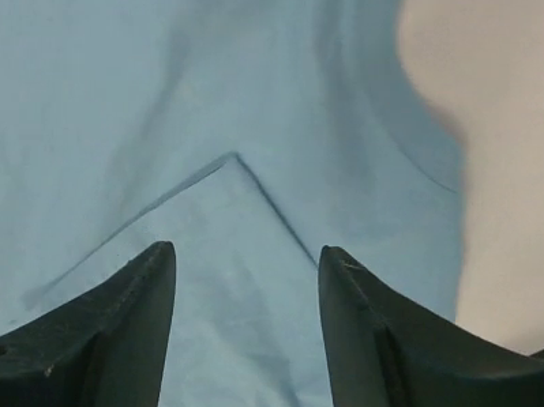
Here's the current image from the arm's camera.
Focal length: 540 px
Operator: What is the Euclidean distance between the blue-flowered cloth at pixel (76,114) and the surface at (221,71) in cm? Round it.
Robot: I don't see the blue-flowered cloth anywhere in the frame.
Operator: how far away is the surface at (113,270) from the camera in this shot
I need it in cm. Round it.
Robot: About 31 centimeters from the camera.
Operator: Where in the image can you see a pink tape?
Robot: The camera can't see the pink tape from here.
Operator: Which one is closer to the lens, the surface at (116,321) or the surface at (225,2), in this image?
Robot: The surface at (116,321).
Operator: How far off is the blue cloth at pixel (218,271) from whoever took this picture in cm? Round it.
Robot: 31 centimeters, roughly.
